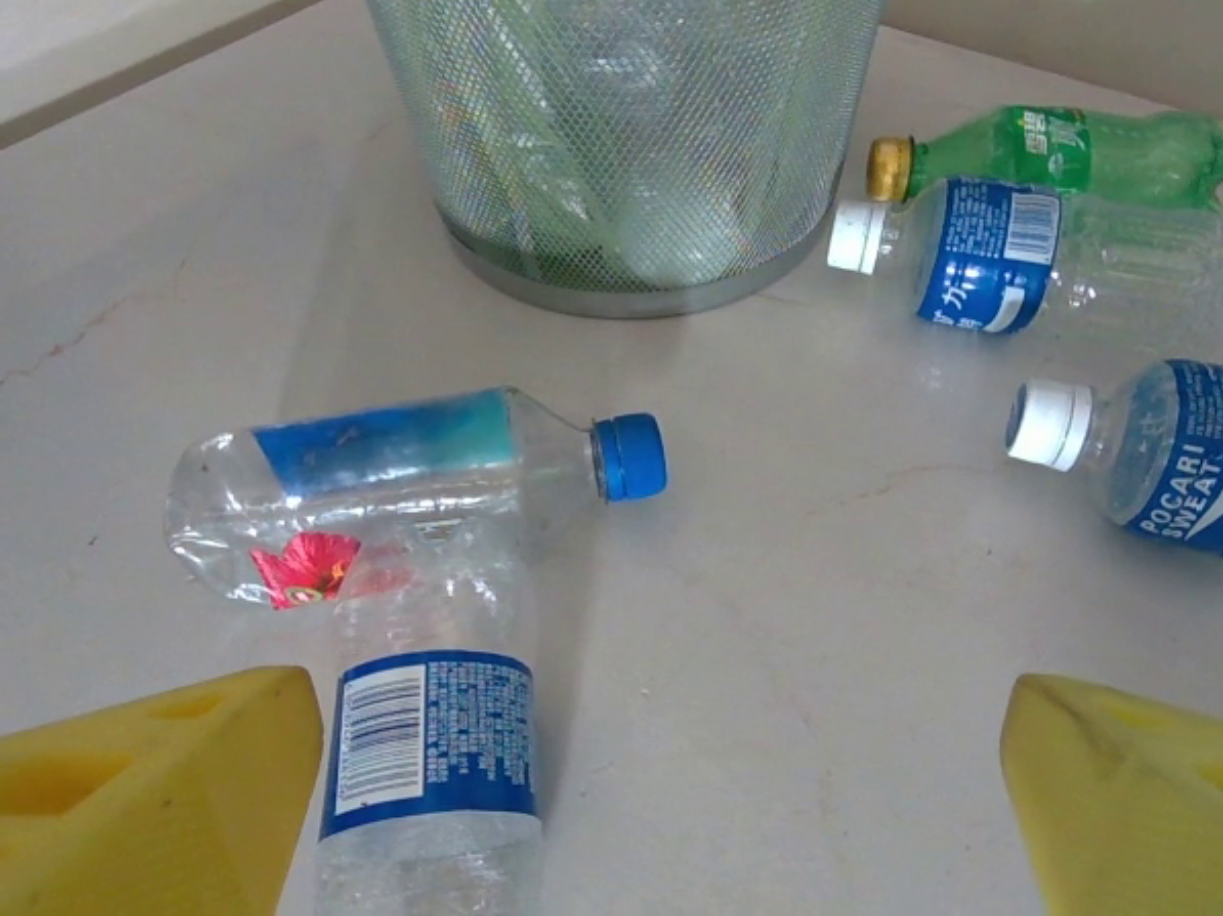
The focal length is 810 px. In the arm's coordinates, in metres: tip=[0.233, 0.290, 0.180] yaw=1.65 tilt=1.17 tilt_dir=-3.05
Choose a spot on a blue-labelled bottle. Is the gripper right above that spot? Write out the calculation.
Blue-labelled bottle: pixel (1004, 257)
Spot straight below the gripper: below the picture
Gap right in the picture ≈ 0.133 m
Gap up in the picture ≈ 0.224 m
Picture right, in the arm's axes = (cos(yaw), sin(yaw)) = (cos(1.65), sin(1.65)) = (-0.079, 0.997)
Picture up, in the arm's axes = (-sin(yaw), cos(yaw)) = (-0.997, -0.079)
Move = gap right × picture right + gap up × picture up = 0.133 × (-0.079, 0.997) + 0.224 × (-0.997, -0.079) = (-0.234, 0.115) m
New position = tip + move = (0.233, 0.290) + (-0.234, 0.115) = (-0.001, 0.405) m
Length of the move = √((-0.234)² + 0.115²) = 0.261 m
Lined up (within 0.02 m)? 0.261 ≥ 0.02, so no
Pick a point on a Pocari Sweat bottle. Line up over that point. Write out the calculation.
Pocari Sweat bottle: pixel (1189, 455)
Spot straight below the gripper: below the picture
Gap right in the picture ≈ 0.164 m
Gap up in the picture ≈ 0.123 m
Picture right, in the arm's axes = (cos(yaw), sin(yaw)) = (cos(1.65), sin(1.65)) = (-0.079, 0.997)
Picture up, in the arm's axes = (-sin(yaw), cos(yaw)) = (-0.997, -0.079)
Move = gap right × picture right + gap up × picture up = 0.164 × (-0.079, 0.997) + 0.123 × (-0.997, -0.079) = (-0.136, 0.154) m
New position = tip + move = (0.233, 0.290) + (-0.136, 0.154) = (0.097, 0.444) m
Length of the move = √((-0.136)² + 0.154²) = 0.205 m
Already lined up (within 0.02 m)? 0.205 ≥ 0.02, so no
